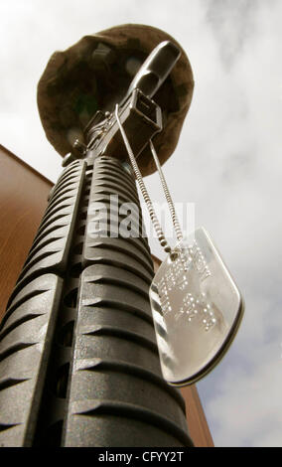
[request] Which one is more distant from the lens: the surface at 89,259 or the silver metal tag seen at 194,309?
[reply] The surface at 89,259 sits farther back.
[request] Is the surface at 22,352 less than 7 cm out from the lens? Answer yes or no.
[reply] No.
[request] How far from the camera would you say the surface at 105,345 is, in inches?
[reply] The depth is 4.3 in.
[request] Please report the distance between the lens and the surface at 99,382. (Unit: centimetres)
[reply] Roughly 10.2 cm from the viewpoint.
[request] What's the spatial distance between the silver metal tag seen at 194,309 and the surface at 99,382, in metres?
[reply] Somewhere around 0.030 m.
